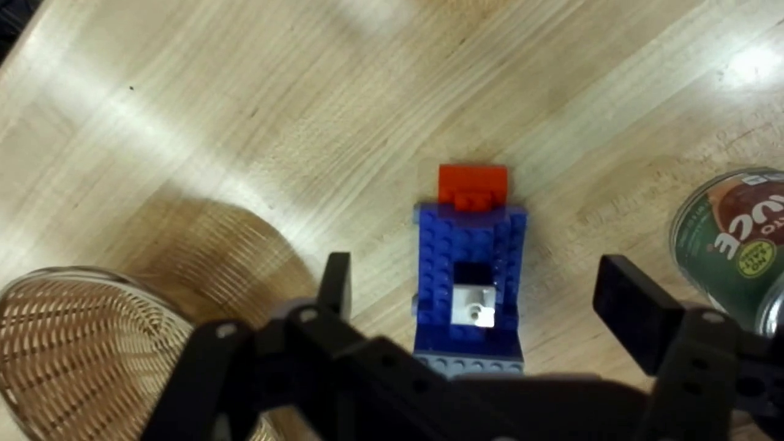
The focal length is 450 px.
Give your best guess for how wide the red nose is.
(1) 14 centimeters
(2) 9 centimeters
(3) 3 centimeters
(4) 5 centimeters
3
In terms of depth, which comes first from the camera: the little white knob or the red nose?
(1) the little white knob
(2) the red nose
1
From where this photo was taken, how far away is the grey roof?
(1) 7 centimeters
(2) 10 centimeters
(3) 14 centimeters
(4) 19 centimeters
4
